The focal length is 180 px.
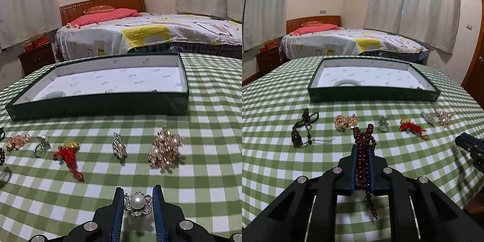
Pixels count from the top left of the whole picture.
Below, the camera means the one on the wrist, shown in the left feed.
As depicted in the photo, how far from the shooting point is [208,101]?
251mm

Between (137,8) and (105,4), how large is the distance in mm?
548

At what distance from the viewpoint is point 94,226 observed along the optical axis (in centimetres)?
7.1

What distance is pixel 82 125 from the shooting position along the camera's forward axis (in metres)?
0.246

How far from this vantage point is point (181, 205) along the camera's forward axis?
126 mm

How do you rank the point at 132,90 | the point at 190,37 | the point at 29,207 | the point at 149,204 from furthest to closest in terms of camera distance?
the point at 190,37 > the point at 132,90 > the point at 29,207 > the point at 149,204

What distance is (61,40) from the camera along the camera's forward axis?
1.850m

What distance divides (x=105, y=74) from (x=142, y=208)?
343 mm

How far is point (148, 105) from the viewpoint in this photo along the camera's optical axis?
0.754 ft

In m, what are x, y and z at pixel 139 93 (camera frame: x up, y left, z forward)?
(0.035, -0.023, 0.220)

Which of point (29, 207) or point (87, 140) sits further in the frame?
point (87, 140)

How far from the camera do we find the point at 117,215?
0.270 feet

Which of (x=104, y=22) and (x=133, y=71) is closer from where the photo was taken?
(x=133, y=71)

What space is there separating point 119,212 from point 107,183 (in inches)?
2.91

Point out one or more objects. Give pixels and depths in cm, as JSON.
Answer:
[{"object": "pearl brooch", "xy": [138, 204], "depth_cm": 10.8}]

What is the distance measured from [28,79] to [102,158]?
0.577 meters

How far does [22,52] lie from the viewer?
6.930 ft

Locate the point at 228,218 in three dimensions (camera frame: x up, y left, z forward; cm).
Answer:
(-7.6, -8.7, 10.5)
